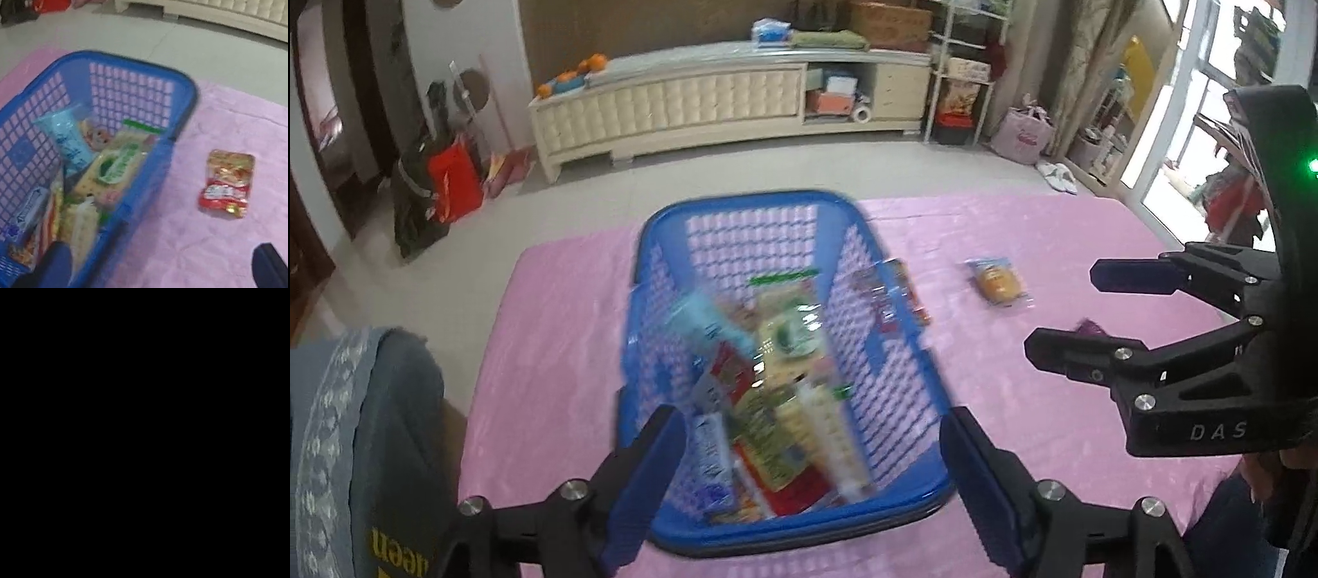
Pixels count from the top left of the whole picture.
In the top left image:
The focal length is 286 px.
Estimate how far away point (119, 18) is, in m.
1.493
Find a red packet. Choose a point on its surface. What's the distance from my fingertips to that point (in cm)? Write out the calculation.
Where the fingertips would meet: at (163, 249), depth ≈ 12.9 cm
Red packet: at (226, 183), depth ≈ 35.0 cm
Ahead = object depth - fingertip depth = 35.0 - 12.9 = 22.1 cm
Right of the fingertips ≈ 8.0 cm
Down from the fingertips ≈ -2.0 cm
Straight-line distance = √(ahead² + right² + down²) = √(22.1² + 8.0² + (-2.0)²) = 23.6 cm
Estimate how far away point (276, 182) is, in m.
0.359
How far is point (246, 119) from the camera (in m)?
0.423
